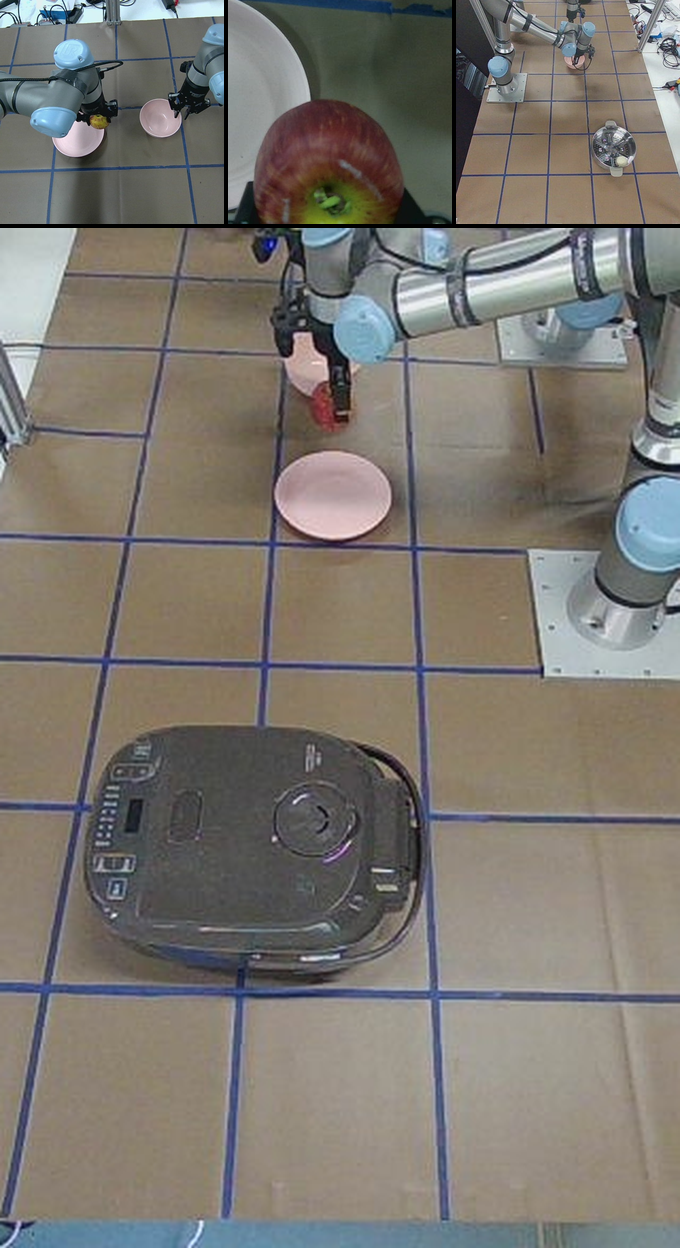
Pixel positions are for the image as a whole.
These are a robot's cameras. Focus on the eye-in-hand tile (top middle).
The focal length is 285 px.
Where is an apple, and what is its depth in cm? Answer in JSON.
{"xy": [329, 168], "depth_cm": 11.5}
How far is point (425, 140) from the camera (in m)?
0.29
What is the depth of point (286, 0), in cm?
25.5
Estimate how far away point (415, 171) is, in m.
0.30
